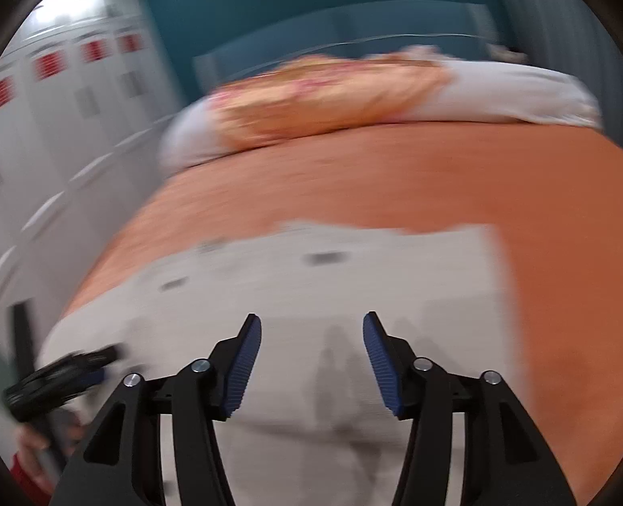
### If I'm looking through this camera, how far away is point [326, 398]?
14.7 centimetres

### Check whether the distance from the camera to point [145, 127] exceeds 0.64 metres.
yep

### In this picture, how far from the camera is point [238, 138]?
70.4 centimetres

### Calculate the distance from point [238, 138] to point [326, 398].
76.5 centimetres

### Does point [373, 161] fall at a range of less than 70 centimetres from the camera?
yep

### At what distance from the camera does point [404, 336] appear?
16.3 centimetres

